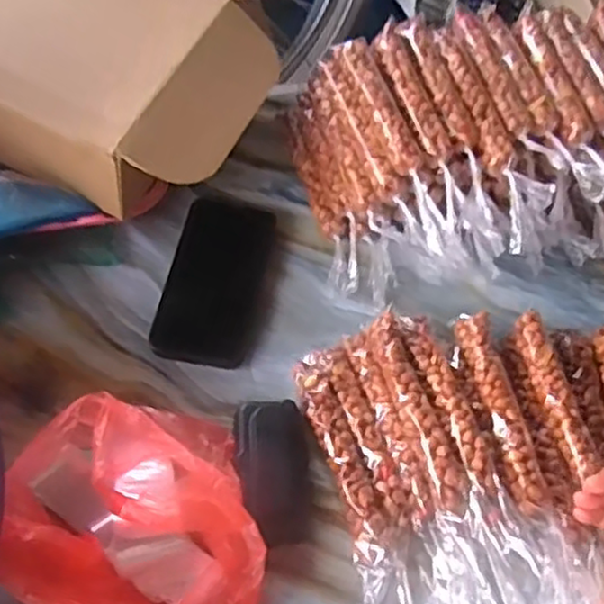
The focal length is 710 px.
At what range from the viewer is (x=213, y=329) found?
23.00 inches

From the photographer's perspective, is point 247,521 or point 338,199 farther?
point 338,199

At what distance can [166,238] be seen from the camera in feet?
2.068

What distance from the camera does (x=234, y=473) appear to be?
49.2cm

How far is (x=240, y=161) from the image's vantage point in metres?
0.690

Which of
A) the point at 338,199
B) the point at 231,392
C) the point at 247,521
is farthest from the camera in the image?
the point at 338,199

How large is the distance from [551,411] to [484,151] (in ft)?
0.696

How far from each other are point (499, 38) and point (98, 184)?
36.9cm

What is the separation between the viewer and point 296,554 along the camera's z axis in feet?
1.538

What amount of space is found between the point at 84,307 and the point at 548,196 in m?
0.391

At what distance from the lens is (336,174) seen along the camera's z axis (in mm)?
633

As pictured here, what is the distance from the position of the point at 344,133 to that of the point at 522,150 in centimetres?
14.7

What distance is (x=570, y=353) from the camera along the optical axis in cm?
57.5

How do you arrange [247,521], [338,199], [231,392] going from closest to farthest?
[247,521] → [231,392] → [338,199]

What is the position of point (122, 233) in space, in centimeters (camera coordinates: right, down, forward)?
(-15.6, -5.5, 62.9)

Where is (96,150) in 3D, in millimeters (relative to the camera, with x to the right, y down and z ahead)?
(-154, -108, 549)

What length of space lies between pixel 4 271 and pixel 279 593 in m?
0.347

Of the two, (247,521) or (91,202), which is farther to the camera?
(91,202)

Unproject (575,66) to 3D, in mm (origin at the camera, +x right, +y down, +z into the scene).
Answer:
(231, -193, 647)

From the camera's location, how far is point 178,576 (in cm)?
44.7

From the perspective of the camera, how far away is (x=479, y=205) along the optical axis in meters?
0.587

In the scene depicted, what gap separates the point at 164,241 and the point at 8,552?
305mm
